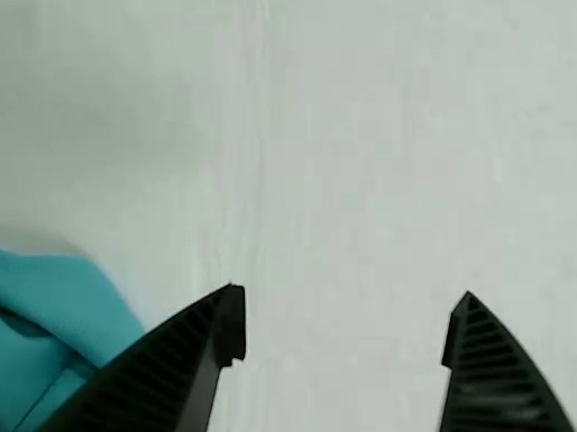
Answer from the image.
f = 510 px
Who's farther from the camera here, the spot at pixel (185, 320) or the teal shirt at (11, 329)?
the teal shirt at (11, 329)
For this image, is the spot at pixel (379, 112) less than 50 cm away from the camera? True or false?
true
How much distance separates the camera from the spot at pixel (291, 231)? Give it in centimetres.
24.1 cm
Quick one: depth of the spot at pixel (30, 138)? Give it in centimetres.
24.3 cm
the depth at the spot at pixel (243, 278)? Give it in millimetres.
242 mm
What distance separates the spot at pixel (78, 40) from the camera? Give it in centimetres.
24.2 cm
